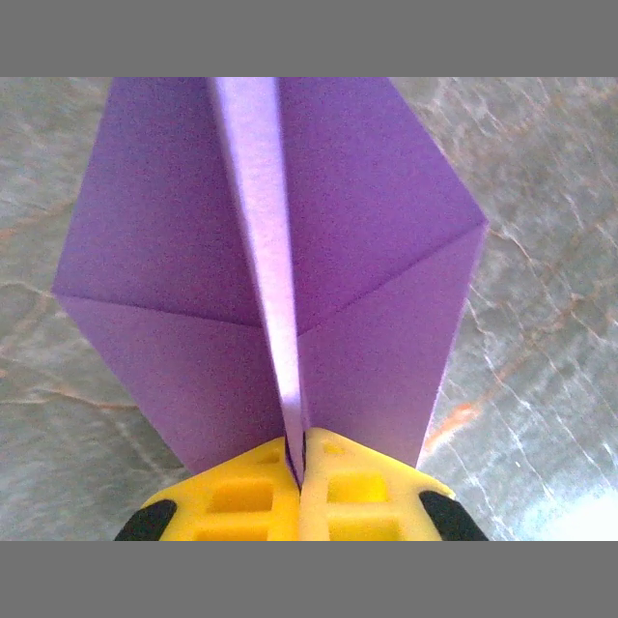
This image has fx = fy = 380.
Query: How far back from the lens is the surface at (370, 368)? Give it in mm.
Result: 91
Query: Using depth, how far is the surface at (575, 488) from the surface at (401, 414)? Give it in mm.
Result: 74
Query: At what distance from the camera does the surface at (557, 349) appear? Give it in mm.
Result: 121
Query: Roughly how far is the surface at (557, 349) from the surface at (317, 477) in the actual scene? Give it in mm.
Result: 97
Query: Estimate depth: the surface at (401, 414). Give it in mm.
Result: 100
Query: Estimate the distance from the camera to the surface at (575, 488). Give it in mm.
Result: 123
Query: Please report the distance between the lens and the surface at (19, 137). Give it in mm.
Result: 86
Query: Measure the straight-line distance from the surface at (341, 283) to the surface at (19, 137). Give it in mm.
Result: 81
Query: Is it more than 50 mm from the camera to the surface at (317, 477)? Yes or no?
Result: Yes
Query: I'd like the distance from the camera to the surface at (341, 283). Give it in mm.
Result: 83
